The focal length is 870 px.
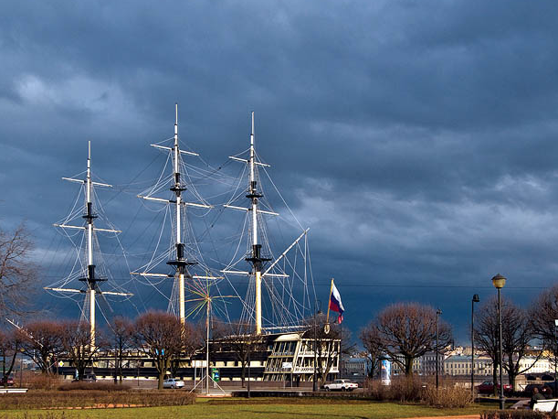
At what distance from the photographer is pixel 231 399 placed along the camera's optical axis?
43.8m

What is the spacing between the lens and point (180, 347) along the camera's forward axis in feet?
257

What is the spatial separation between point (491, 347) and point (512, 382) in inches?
259

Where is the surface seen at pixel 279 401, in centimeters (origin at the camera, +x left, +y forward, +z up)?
(-5, 4223, -943)

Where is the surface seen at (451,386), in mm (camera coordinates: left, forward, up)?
(-8195, 40717, -8394)

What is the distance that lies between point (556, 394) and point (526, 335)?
62.0 ft

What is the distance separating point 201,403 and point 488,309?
42521 millimetres

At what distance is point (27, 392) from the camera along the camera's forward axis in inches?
1784

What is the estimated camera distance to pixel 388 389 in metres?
44.5

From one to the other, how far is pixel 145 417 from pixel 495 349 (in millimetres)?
42460

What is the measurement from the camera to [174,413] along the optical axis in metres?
31.9

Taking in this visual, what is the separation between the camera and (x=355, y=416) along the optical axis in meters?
30.4

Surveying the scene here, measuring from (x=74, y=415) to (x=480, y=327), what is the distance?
53.9 meters

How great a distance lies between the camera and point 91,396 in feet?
127

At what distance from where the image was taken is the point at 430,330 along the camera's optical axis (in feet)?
229

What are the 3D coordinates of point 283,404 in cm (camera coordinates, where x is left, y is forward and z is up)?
(-21, 3898, -887)

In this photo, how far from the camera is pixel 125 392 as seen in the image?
4208 cm

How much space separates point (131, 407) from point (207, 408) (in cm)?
331
